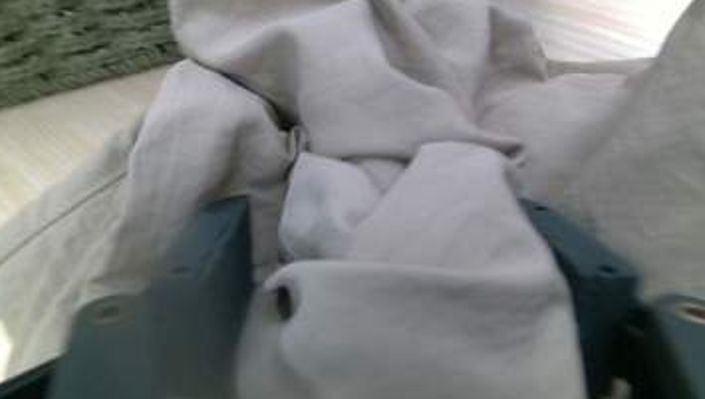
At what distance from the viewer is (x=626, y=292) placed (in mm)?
67

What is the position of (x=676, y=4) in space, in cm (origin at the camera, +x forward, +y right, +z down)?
(17.1, 12.4, -7.5)

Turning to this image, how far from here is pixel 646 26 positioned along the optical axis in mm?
167

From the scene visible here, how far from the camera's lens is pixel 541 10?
17.4cm

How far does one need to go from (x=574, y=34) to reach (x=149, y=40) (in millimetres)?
175

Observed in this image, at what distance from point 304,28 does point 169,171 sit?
0.04 m

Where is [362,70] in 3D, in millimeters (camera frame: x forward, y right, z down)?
(92, 2, -27)

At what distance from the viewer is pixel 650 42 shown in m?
0.16

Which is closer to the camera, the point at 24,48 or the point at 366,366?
the point at 366,366

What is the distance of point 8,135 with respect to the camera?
18.0cm

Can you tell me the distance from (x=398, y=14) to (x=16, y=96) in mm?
190

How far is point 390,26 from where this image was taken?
9.8 centimetres

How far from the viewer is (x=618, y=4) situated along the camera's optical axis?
173mm

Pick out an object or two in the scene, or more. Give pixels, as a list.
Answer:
- cloth (380, 90)

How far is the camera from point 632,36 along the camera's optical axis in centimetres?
16.5
